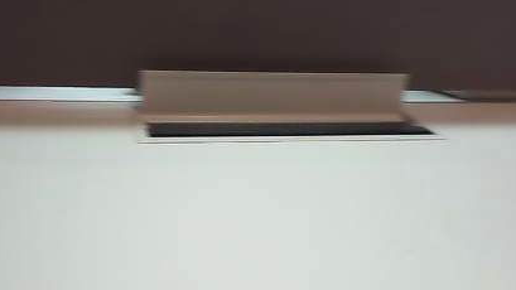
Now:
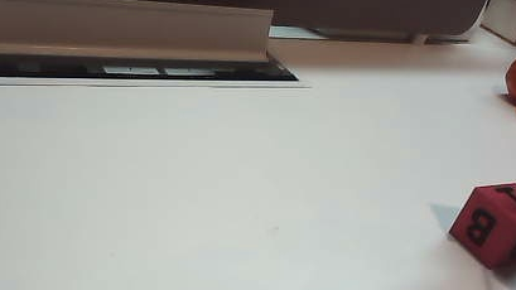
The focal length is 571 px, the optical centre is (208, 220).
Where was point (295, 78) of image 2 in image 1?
[433, 133]
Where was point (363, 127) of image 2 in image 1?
[508, 172]
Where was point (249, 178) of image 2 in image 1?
[386, 211]
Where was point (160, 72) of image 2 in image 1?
[301, 131]
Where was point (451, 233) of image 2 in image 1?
out of view
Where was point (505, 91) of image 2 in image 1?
out of view
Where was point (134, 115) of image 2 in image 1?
[275, 163]
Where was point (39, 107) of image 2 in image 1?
[192, 158]
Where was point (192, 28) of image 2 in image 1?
[328, 94]
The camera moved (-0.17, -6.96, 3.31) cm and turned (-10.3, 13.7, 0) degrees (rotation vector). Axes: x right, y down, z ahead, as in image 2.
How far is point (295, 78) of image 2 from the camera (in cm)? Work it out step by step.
Match in image 1: (433, 133)
Lens distortion: small
Corrected for the turn = (433, 133) rotated by (10.3, -13.7, 0) degrees = (292, 32)
Parallax in y = 32 - 78 = -46 px
Pixels from centre = 32 - 220 = -188 px
Depth = (focal length * move down - pixels from centre * move ahead) / parallax = (571 * (-6.96) - (-188) * 3.31) / (-46) = (-3974.16 - (-622.28)) / (-46) = -3351.88 / (-46) = 72.9 cm
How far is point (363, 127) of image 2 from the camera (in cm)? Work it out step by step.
Match in image 1: (508, 172)
Lens distortion: small
Corrected for the turn = (508, 172) rotated by (10.3, -13.7, 0) degrees = (356, 75)
Parallax in y = 75 - 127 = -52 px
Pixels from centre = 75 - 220 = -145 px
Depth = (focal length * move down - pixels from centre * move ahead) / parallax = (571 * (-6.96) - (-145) * 3.31) / (-52) = (-3974.16 - (-479.95)) / (-52) = -3494.21 / (-52) = 67.2 cm
